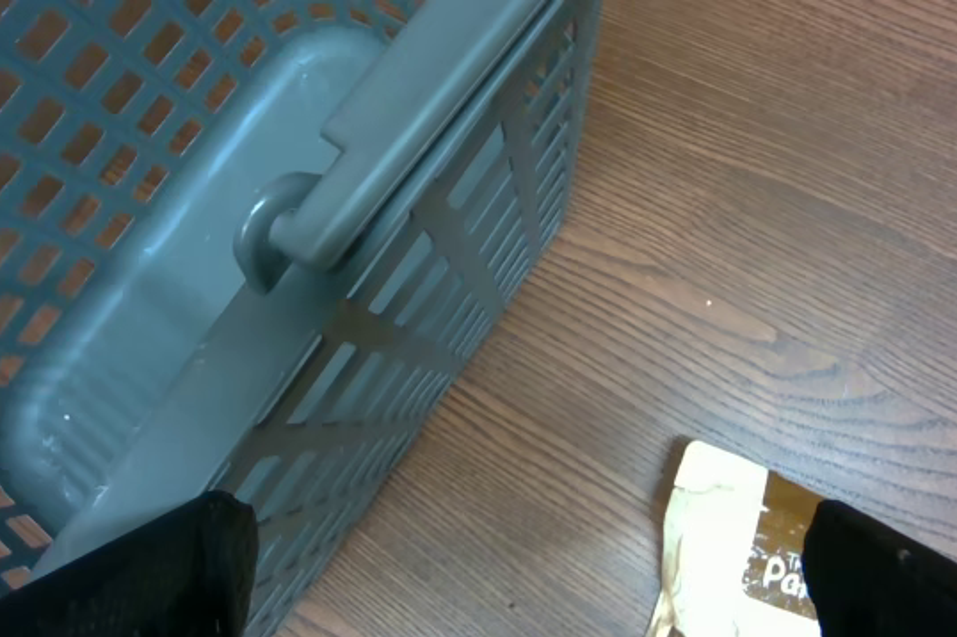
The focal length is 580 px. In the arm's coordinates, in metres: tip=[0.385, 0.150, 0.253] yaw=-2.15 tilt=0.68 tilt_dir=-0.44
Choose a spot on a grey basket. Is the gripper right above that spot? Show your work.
Grey basket: at (155, 161)
Where the gripper would land: (568, 471)
Error right in the picture ≈ -0.254 m
Error up in the picture ≈ 0.186 m
Picture right, in the arm's axes = (cos(yaw), sin(yaw)) = (cos(-2.15), sin(-2.15)) = (-0.547, -0.837)
Picture up, in the arm's axes = (-sin(yaw), cos(yaw)) = (0.837, -0.547)
Move = error right × picture right + error up × picture up = -0.254 × (-0.547, -0.837) + 0.186 × (0.837, -0.547) = (0.295, 0.111) m
New position = tip + move = (0.385, 0.150) + (0.295, 0.111) = (0.680, 0.261) m
Length of the move = √(0.295² + 0.111²) = 0.315 m
Lined up (within 0.02 m)? 0.315 ≥ 0.02, so no
